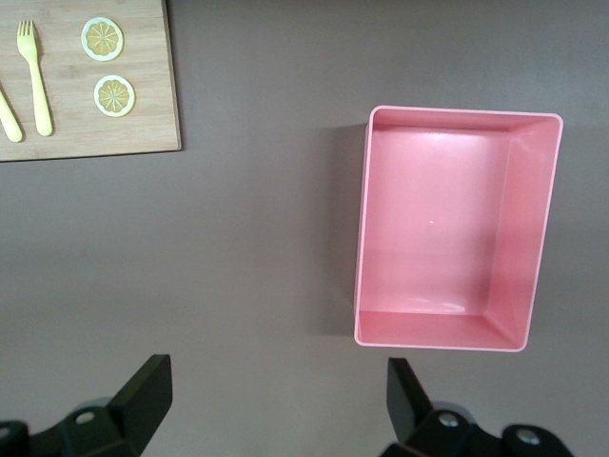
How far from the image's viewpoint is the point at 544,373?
2.043 ft

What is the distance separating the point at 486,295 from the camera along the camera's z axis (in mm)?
600

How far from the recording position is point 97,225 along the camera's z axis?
590 millimetres

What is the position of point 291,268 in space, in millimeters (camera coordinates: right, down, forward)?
(-25, 61, 598)

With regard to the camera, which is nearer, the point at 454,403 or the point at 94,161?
the point at 94,161

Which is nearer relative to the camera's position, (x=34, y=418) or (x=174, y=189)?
(x=174, y=189)

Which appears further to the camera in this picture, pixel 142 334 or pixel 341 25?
pixel 142 334

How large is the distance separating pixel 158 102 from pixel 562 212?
25.29 inches

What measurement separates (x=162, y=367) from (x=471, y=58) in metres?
0.579

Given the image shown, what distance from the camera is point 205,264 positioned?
0.599m

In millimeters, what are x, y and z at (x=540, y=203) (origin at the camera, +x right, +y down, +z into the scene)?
(313, -36, 488)

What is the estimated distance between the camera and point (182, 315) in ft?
2.019

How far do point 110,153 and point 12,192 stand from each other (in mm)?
180

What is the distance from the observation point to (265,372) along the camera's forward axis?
24.88 inches

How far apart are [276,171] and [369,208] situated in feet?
0.510

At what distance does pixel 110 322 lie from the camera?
620 mm

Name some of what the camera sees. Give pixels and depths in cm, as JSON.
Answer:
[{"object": "salmon-pink bin", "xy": [455, 228], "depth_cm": 58.1}]

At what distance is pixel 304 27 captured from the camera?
53.1 cm
